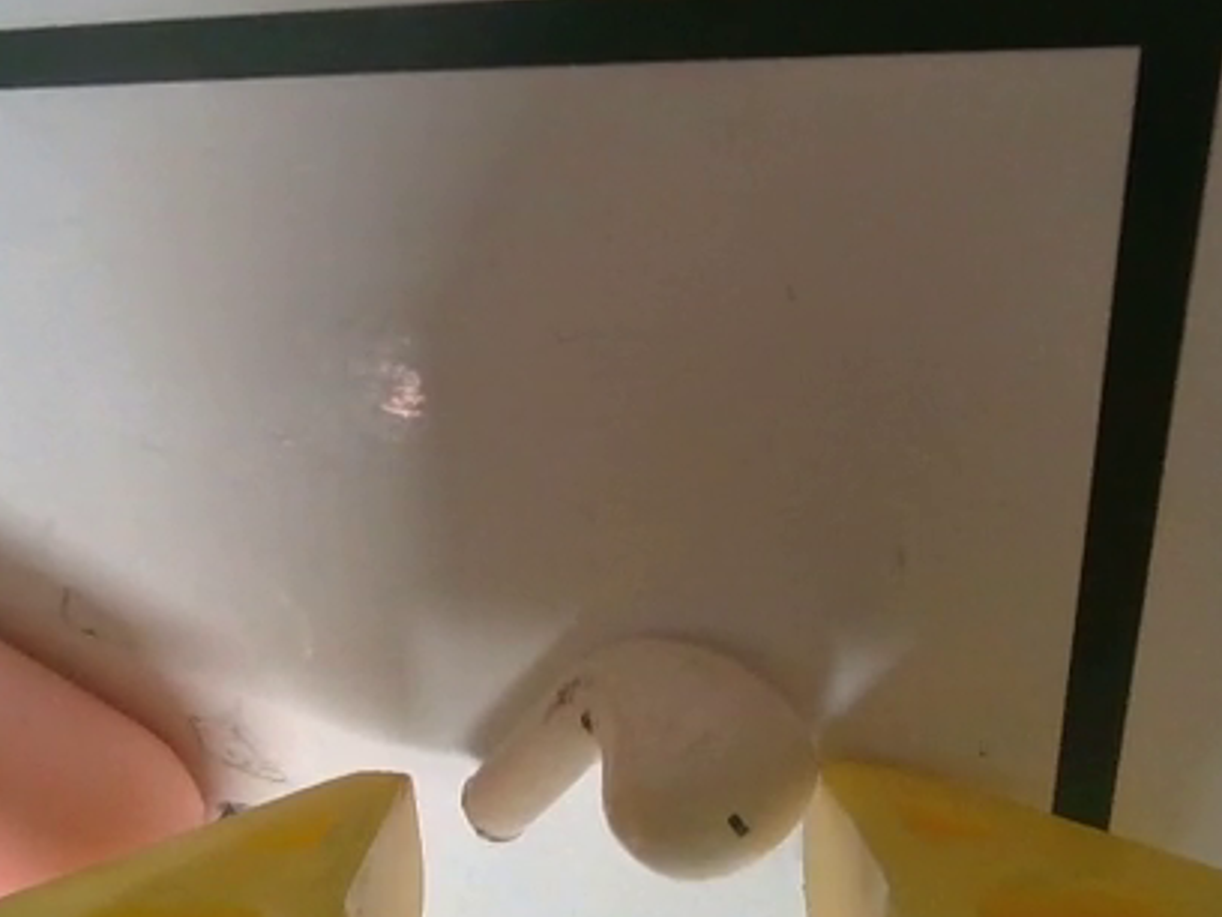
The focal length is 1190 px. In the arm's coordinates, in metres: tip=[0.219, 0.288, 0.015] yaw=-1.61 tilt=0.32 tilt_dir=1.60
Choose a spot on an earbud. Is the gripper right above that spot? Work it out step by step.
Earbud: pixel (708, 753)
Where the gripper would land: (609, 829)
Error right in the picture ≈ 0.008 m
Error up in the picture ≈ 0.011 m
Picture right, in the arm's axes = (cos(yaw), sin(yaw)) = (cos(-1.61), sin(-1.61)) = (-0.039, -0.999)
Picture up, in the arm's axes = (-sin(yaw), cos(yaw)) = (0.999, -0.039)
Move = error right × picture right + error up × picture up = 0.008 × (-0.039, -0.999) + 0.011 × (0.999, -0.039) = (0.011, -0.008) m
Goal = tip + move = (0.219, 0.288) + (0.011, -0.008) = (0.230, 0.280) m
Length of the move = √(0.011² + (-0.008)²) = 0.014 m
Lined up (within 0.02 m)? 0.014 < 0.02, so yes
